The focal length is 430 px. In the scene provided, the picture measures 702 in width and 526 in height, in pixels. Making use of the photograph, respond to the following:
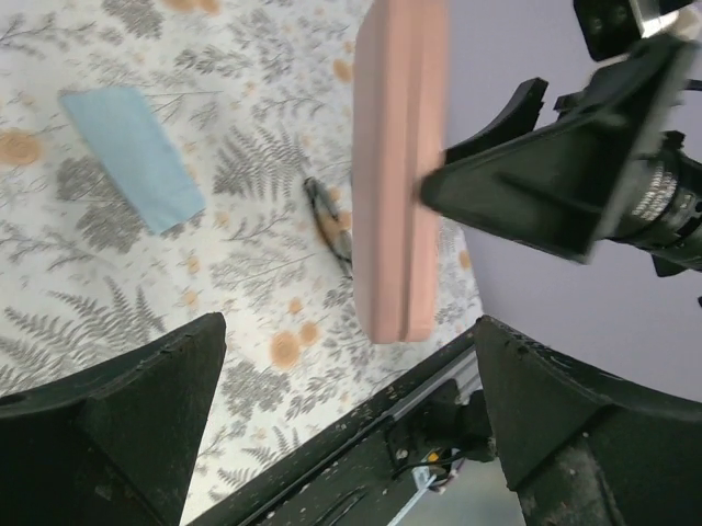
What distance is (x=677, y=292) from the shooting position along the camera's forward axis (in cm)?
67.0

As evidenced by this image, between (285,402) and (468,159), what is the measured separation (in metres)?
0.376

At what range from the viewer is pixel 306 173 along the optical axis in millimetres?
564

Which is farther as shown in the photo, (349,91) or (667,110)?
(349,91)

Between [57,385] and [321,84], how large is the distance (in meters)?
0.605

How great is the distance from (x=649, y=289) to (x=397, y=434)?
47.9 centimetres

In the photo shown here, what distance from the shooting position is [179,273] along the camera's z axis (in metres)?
0.416

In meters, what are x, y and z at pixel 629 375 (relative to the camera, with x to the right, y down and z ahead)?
(0.483, 0.189, 0.740)

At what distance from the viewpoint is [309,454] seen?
49.5cm

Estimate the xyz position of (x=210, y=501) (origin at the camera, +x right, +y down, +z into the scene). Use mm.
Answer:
(-134, 221, 399)

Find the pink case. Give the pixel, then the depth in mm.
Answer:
(400, 164), 189 mm

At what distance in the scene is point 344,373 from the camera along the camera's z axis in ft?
1.822

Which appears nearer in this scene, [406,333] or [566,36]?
[406,333]

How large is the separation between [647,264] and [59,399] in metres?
0.814

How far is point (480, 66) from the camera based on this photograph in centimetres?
79.3

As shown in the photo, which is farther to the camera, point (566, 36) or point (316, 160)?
point (566, 36)

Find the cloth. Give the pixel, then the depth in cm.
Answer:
(132, 153), 40.1 cm

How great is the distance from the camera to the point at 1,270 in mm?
316

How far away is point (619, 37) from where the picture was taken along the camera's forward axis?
0.237 meters

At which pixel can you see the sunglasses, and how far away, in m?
(329, 225), 0.576 m
